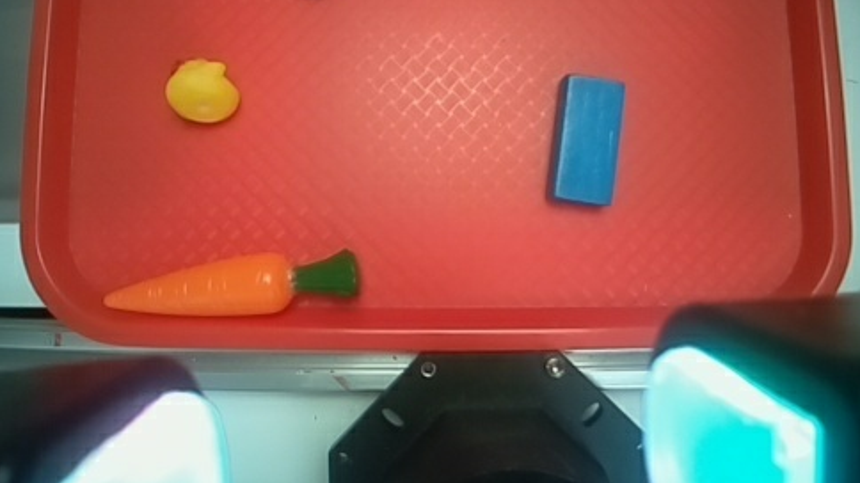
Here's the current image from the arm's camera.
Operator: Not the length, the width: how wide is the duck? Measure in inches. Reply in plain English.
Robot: 1.3 inches or so.
